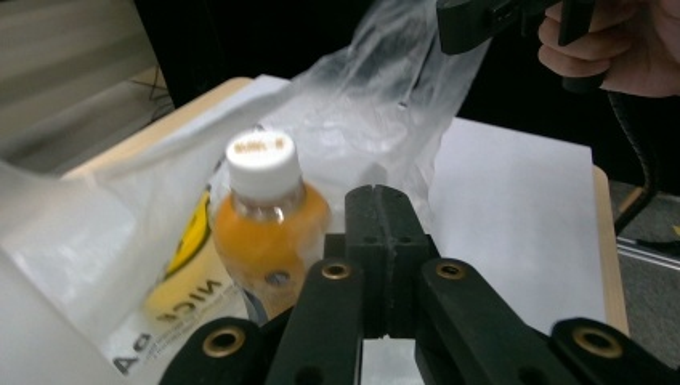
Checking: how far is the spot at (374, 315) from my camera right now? 8.0 cm
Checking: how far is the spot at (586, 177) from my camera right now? 41.0 cm
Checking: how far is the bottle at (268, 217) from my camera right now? 16.3 cm
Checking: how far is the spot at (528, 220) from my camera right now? 35.5 cm
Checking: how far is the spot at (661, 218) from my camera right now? 138.0 cm
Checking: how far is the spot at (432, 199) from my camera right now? 37.3 cm
